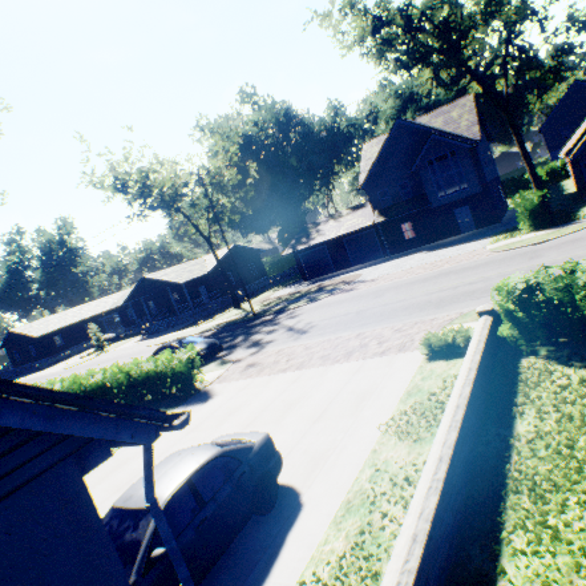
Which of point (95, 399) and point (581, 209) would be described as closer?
point (95, 399)

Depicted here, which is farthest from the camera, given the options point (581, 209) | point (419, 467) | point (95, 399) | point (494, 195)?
point (494, 195)

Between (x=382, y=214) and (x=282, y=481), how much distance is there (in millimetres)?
32474

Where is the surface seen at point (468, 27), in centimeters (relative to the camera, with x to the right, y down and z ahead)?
(889, -1346, 2052)

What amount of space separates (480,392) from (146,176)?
115ft

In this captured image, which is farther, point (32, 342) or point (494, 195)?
point (32, 342)

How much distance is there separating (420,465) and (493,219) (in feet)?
104

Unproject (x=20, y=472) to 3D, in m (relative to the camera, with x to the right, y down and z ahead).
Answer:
(-2.37, 1.56, 3.90)

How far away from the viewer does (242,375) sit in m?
18.4

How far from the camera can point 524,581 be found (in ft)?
16.5

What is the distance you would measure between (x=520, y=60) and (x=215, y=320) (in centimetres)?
3141

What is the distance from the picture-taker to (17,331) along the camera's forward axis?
63.3 meters

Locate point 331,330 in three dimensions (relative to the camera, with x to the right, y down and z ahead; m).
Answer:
(1.88, 1.72, 20.29)

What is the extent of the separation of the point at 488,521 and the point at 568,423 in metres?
2.55

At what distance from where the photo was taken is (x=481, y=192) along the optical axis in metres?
34.3

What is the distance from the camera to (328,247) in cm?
4296

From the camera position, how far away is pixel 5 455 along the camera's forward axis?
3.84 meters

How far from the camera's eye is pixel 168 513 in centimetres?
689

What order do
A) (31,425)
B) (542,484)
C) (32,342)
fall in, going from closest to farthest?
(31,425) → (542,484) → (32,342)

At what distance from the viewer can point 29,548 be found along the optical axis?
3842mm

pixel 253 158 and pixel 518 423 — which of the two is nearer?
pixel 518 423

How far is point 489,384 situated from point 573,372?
168cm

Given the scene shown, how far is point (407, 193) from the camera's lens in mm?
47148
